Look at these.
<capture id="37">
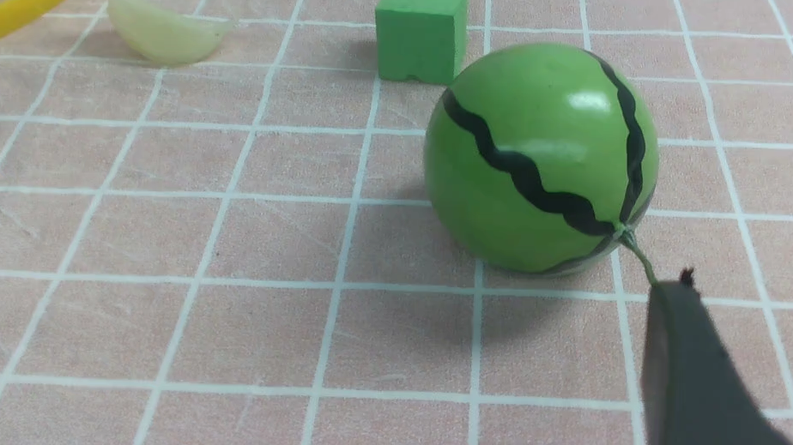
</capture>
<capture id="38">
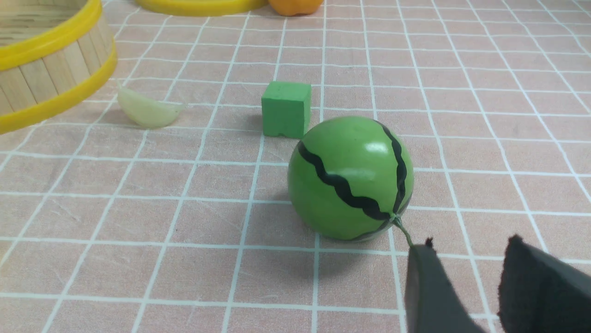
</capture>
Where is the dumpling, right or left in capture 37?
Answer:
left
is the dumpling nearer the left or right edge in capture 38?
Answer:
left
